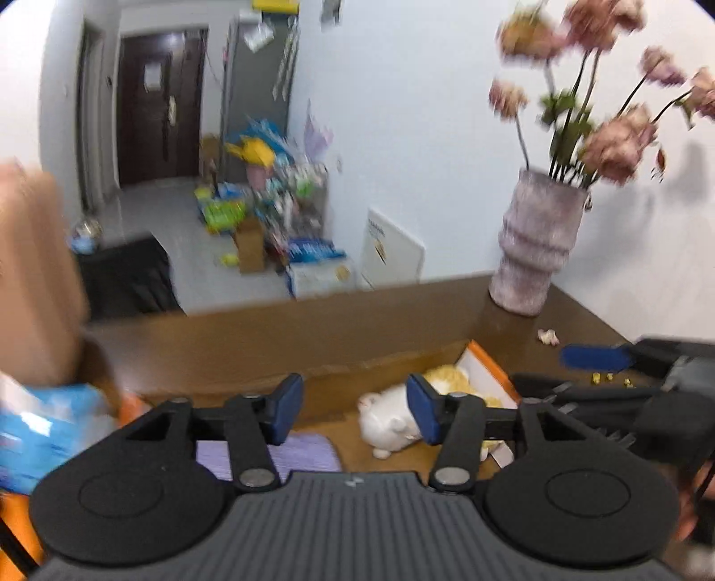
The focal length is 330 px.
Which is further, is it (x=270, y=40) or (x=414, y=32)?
(x=270, y=40)

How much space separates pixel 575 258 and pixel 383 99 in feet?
3.398

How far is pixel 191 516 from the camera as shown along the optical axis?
1.71 inches

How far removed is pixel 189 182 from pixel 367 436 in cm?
431.3

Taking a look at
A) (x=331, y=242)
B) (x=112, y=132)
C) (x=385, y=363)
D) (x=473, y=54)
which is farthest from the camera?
(x=112, y=132)

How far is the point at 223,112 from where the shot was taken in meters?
2.242

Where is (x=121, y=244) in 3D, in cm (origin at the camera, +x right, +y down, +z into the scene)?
(-68.5, -15.8, 79.0)

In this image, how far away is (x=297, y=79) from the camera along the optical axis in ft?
7.068

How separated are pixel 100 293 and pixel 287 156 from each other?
1.570m

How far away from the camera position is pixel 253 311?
1.474ft

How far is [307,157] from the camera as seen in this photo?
6.883 ft

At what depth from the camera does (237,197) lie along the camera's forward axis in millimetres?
2426

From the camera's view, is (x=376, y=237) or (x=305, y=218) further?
(x=305, y=218)

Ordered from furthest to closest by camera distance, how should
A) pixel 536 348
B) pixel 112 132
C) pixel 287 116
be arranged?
pixel 112 132 > pixel 287 116 > pixel 536 348

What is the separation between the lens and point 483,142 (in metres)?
0.826

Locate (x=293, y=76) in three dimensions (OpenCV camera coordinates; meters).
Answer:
(-0.510, -1.791, 2.239)

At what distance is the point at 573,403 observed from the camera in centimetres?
13.6

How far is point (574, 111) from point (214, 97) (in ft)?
14.110

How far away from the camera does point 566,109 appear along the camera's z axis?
0.972ft

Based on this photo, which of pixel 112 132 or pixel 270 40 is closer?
pixel 270 40

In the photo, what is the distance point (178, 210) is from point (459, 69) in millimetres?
2867

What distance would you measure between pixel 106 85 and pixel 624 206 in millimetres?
4485

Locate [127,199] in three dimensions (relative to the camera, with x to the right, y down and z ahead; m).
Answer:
(-2.636, -1.143, 3.069)
